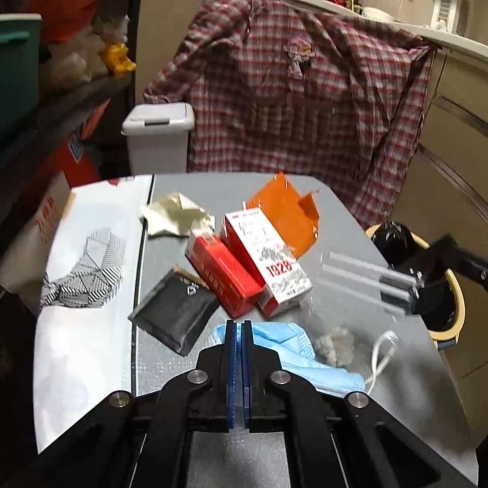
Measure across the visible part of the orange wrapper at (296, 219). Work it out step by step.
Physical span ≈ 11.4 cm
Endpoints: (264, 186), (316, 239)
Apparent span = √((316 − 264)² + (239 − 186)²) = 74 px
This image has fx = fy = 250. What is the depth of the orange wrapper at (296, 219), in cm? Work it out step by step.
Depth = focal length × physical span / apparent span = 250 × 11.4 / 74 = 38.5 cm
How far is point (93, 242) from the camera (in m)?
0.29
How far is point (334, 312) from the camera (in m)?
0.28
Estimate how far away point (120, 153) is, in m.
0.76
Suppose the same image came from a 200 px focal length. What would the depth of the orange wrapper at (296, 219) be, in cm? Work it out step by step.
Depth = focal length × physical span / apparent span = 200 × 11.4 / 74 = 30.8 cm
